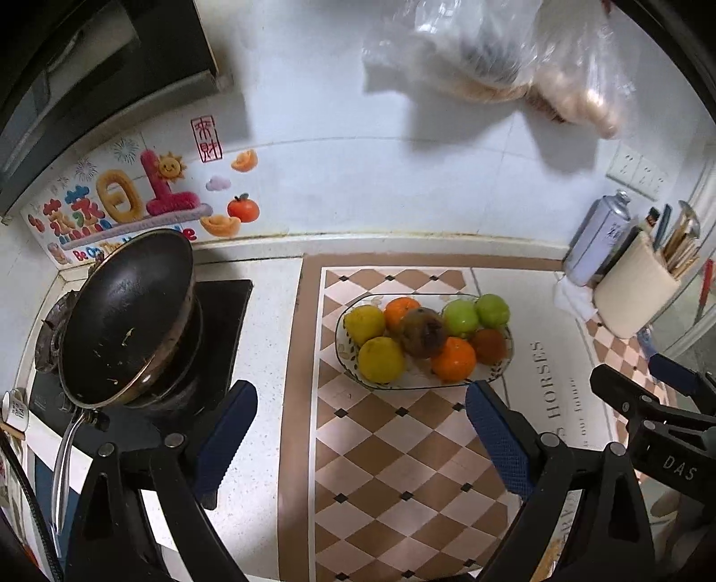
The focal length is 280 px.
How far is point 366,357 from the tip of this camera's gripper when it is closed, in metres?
0.21

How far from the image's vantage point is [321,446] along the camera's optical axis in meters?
0.33

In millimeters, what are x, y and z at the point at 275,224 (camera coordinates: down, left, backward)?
(-149, 158, -481)

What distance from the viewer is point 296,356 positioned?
1.333 feet

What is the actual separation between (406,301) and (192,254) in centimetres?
31.5

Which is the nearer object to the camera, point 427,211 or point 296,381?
point 296,381

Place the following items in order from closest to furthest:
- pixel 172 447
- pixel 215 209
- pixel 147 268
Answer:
1. pixel 172 447
2. pixel 147 268
3. pixel 215 209

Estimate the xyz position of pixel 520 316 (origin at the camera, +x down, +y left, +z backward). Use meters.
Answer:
(0.023, -0.298, -0.448)

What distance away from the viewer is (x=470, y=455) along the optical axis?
1.036ft

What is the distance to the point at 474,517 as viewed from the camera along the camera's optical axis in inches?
10.26

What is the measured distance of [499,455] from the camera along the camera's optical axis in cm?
7.7

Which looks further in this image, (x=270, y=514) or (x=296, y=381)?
(x=296, y=381)

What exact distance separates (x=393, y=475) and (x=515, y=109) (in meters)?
0.55

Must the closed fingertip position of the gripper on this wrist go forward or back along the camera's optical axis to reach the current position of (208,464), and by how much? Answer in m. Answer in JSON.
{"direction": "back", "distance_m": 0.065}

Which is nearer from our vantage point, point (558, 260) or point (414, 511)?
point (414, 511)

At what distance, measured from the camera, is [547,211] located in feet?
1.45

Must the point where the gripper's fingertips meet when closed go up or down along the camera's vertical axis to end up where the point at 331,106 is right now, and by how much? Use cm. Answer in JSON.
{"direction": "up", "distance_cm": 30.8}

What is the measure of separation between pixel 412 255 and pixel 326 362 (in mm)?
274

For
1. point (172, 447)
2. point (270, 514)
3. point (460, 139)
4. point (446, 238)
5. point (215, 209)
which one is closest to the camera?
point (172, 447)

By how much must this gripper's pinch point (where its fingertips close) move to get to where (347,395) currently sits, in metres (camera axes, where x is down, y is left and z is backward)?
(0.095, 0.018, -0.242)

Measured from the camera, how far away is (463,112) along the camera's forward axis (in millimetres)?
305

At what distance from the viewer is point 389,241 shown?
508 millimetres

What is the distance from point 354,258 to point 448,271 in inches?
7.25

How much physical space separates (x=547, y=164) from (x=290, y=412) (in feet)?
1.93

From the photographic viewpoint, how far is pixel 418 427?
13.55 inches

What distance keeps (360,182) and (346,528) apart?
50.7 centimetres

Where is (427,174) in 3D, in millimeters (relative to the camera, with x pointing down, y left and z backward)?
(-211, -110, -403)
